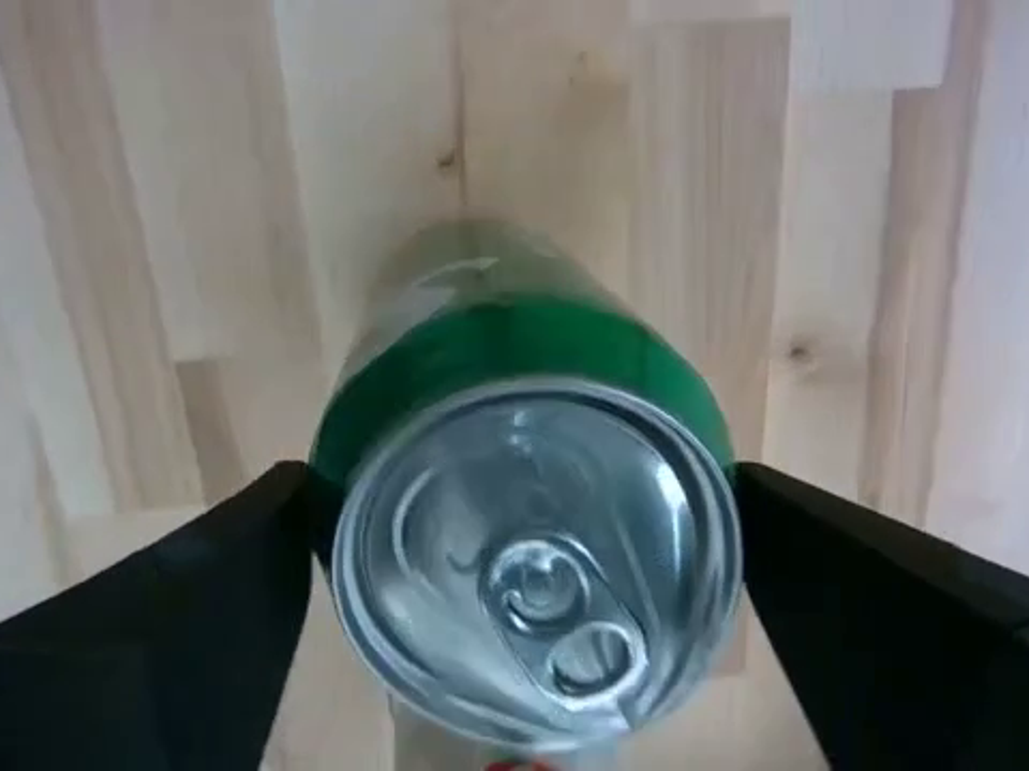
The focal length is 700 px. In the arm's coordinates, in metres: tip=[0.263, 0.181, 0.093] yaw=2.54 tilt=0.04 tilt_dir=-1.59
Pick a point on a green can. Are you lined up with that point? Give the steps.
Green can: at (524, 407)
Going straight down, the gripper lands at: (543, 496)
Offset right in the image ≈ -0.004 m
Offset up in the image ≈ 0.022 m
Image right, in the arm's axes = (cos(yaw), sin(yaw)) = (cos(2.54), sin(2.54)) = (-0.824, 0.566)
Image up, in the arm's axes = (-sin(yaw), cos(yaw)) = (-0.566, -0.824)
Move = offset right * image right + offset up * image up = -0.004 * (-0.824, 0.566) + 0.022 * (-0.566, -0.824) = (-0.009, -0.020) m
Target = tip + move = (0.263, 0.181) + (-0.009, -0.020) = (0.254, 0.161) m
Distance to move = sqrt((-0.009)^2 + (-0.020)^2) = 0.022 m
Lined up (within 0.02 m)? 0.022 >= 0.02, so no
